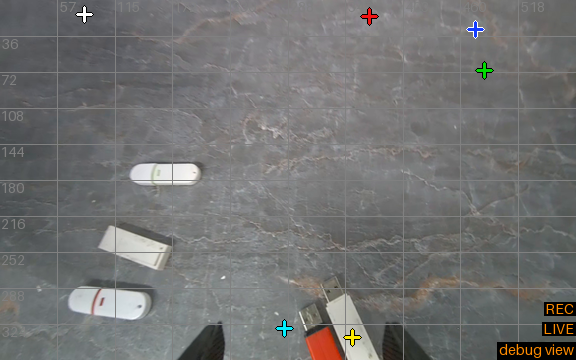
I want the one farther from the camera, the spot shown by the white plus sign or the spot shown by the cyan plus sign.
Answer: the spot shown by the white plus sign
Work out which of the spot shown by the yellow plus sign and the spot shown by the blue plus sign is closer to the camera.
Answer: the spot shown by the yellow plus sign
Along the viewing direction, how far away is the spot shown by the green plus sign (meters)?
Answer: around 0.225m
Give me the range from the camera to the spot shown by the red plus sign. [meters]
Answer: around 0.268m
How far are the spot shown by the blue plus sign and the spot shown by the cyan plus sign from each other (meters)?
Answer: around 0.299m
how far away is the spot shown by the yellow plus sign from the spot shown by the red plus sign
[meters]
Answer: around 0.274m
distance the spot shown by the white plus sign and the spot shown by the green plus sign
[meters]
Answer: around 0.449m
